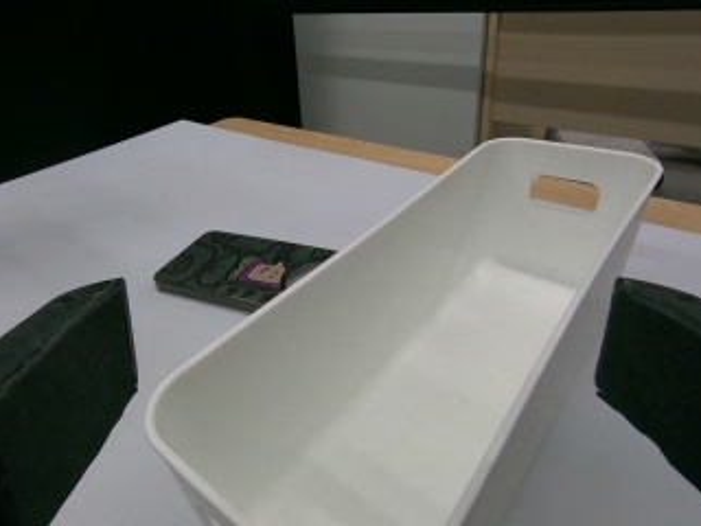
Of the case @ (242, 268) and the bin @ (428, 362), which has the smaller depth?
the bin
